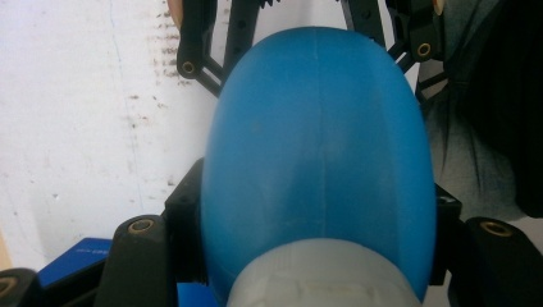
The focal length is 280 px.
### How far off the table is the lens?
Around 0.287 metres

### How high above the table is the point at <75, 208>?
Around 0.000 metres

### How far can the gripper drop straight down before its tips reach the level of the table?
Around 0.180 metres

